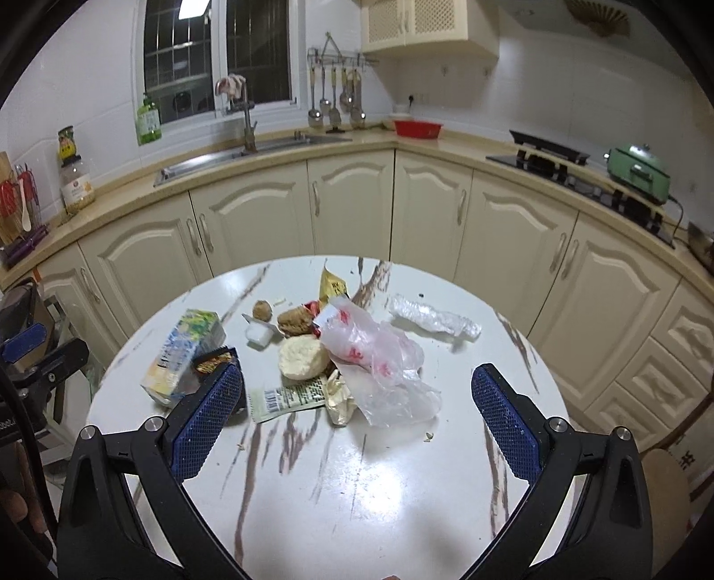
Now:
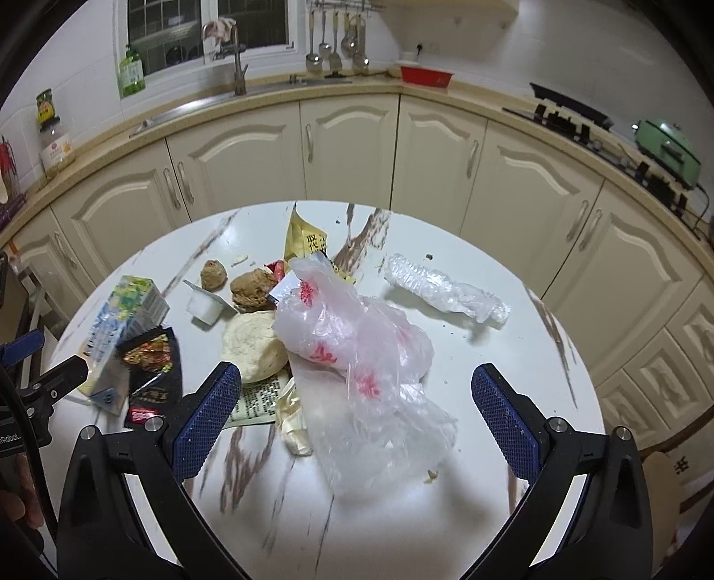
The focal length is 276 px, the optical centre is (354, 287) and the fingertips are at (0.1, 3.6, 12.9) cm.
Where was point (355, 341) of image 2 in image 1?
[375, 344]
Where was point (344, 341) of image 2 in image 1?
[368, 344]
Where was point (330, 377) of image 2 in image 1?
[358, 369]
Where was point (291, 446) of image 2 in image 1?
[333, 418]
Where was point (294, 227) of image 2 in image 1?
[324, 276]
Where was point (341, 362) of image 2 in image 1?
[366, 358]
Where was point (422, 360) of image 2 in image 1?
[416, 359]
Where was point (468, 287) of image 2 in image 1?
[448, 314]
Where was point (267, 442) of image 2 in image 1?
[314, 421]
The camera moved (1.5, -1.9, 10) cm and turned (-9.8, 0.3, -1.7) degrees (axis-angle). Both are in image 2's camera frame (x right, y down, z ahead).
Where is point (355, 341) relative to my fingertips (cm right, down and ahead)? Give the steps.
Same point in image 1: (375, 344)
Lens distortion: small
Corrected for the turn = (375, 344) rotated by (9.8, -0.3, 1.7) degrees = (372, 297)
Shift in y = 297 - 341 = -44 px
Pixels from centre = 297 - 287 = 10 px
Depth = (focal length * move down - pixels from centre * move ahead) / shift = (276 * (-1.9) - 10 * 10) / (-44) = (-524.4 - 100) / (-44) = -624.4 / (-44) = 14.2 cm
Right of the camera = (x - centre x) * depth / focal length = (355 - 354) * 14.2 / 276 = 0.1 cm
Down from the camera = (y - centre y) * depth / focal length = (341 - 287) * 14.2 / 276 = 2.8 cm
From the fingertips = (right, down, depth) - fingertips = (0.1, 2.8, 14.2) - (0.1, 3.6, 12.9) = (0.0, -0.8, 1.3) cm
Between the fingers? maybe
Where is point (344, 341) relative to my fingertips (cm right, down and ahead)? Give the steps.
Same point in image 1: (368, 344)
Lens distortion: small
Corrected for the turn = (368, 344) rotated by (9.8, -0.3, 1.7) degrees = (365, 296)
Shift in y = 296 - 341 = -45 px
Pixels from centre = 296 - 287 = 9 px
Depth = (focal length * move down - pixels from centre * move ahead) / shift = (276 * (-1.9) - 9 * 10) / (-45) = (-524.4 - 90) / (-45) = -614.4 / (-45) = 13.7 cm
Right of the camera = (x - centre x) * depth / focal length = (344 - 354) * 13.7 / 276 = -0.5 cm
Down from the camera = (y - centre y) * depth / focal length = (341 - 287) * 13.7 / 276 = 2.7 cm
From the fingertips = (right, down, depth) - fingertips = (-0.5, 2.7, 13.7) - (0.1, 3.6, 12.9) = (-0.6, -0.9, 0.8) cm
Between the fingers? maybe
